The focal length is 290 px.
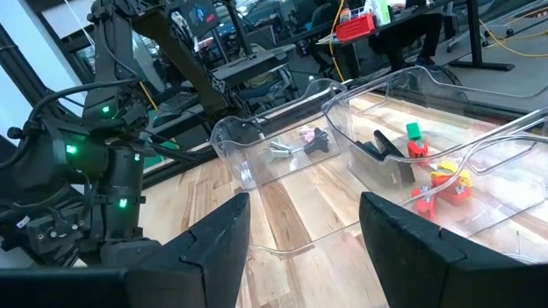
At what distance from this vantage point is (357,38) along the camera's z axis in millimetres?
2350

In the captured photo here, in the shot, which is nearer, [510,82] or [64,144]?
[64,144]

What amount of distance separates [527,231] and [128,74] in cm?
50.2

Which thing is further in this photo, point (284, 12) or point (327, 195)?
point (284, 12)

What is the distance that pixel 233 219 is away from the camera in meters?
0.082

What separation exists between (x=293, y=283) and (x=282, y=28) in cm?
366.6

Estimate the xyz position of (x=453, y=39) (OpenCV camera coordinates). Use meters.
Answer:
(2.178, -1.395, 3.366)

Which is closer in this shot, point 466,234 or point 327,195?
point 466,234

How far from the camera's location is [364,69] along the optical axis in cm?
330.7

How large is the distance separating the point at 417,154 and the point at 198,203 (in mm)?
393

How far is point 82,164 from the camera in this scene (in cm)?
31.5

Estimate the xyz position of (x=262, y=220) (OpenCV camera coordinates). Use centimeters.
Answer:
(-1.7, 9.8, 41.7)

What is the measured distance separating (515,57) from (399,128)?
3.032 metres

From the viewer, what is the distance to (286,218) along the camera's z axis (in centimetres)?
40.0

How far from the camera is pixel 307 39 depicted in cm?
339.4

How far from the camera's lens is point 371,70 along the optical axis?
3.325 meters

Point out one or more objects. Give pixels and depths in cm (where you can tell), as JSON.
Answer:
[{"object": "black stapler", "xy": [385, 152]}, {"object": "staple removers", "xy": [320, 140], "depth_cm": 49.6}]

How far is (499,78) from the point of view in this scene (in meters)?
2.332
